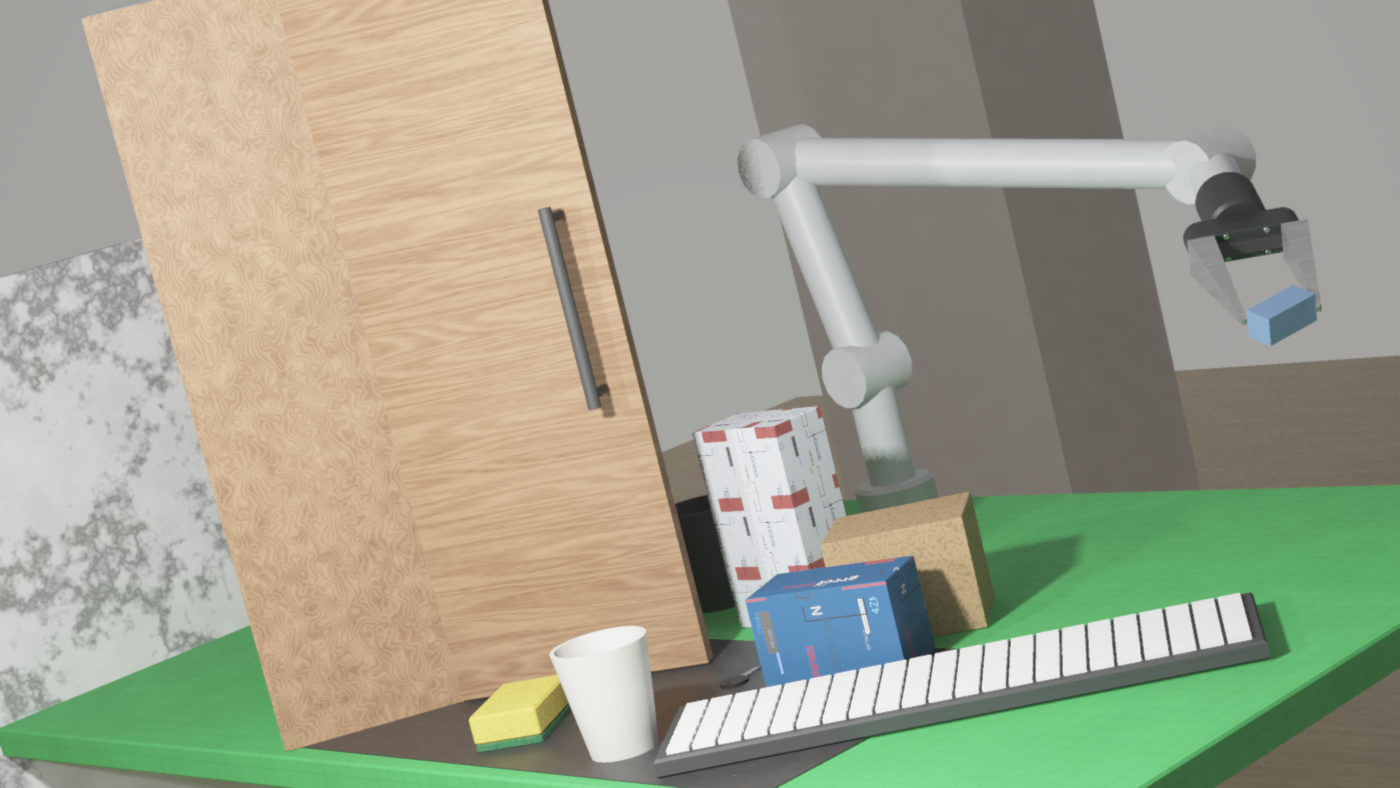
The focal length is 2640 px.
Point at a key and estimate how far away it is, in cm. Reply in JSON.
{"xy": [738, 679], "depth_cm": 206.6}
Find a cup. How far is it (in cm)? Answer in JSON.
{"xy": [610, 691], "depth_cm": 192.1}
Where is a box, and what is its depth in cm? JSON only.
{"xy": [769, 494], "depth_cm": 217.6}
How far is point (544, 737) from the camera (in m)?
2.039
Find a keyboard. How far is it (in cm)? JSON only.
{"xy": [964, 684], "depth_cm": 185.4}
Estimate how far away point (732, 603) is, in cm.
232.0
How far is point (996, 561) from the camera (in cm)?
225.3
